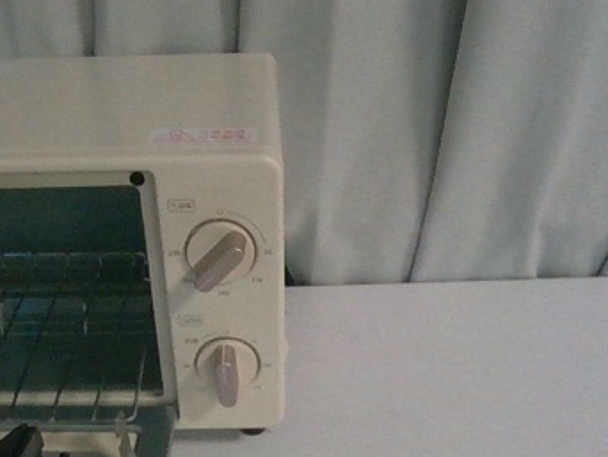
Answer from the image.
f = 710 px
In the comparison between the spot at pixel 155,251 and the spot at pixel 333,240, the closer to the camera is the spot at pixel 155,251.
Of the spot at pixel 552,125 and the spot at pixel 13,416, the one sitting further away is the spot at pixel 552,125.
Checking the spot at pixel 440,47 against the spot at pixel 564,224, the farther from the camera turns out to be the spot at pixel 564,224.
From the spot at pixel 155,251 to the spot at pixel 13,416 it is 14.3 centimetres.
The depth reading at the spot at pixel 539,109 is 53.1 centimetres.
